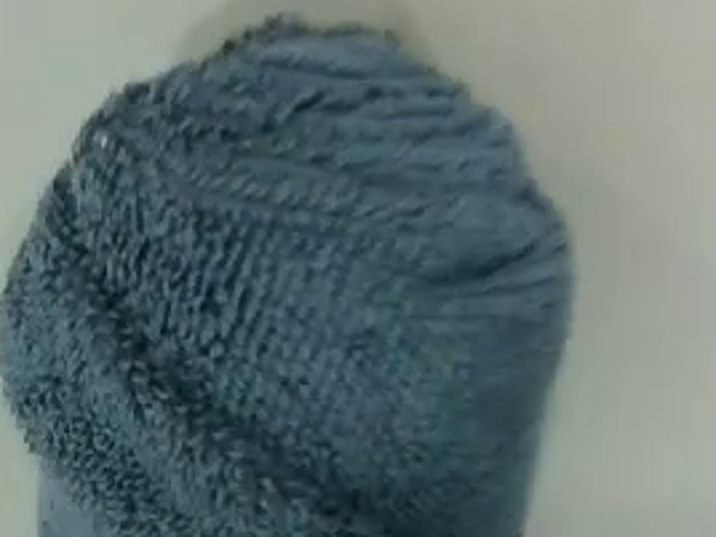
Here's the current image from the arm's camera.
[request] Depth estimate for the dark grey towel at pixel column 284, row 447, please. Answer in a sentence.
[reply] I'd say 11.4 cm.
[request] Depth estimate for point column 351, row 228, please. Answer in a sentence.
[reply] Its depth is about 11.6 cm.
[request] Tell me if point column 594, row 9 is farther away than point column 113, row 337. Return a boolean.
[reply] true
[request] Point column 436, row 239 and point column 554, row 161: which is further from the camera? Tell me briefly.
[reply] Point column 554, row 161, I'd say.
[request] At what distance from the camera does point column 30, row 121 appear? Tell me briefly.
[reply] Estimated at 17.1 cm.
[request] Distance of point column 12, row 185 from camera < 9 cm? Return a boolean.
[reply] false
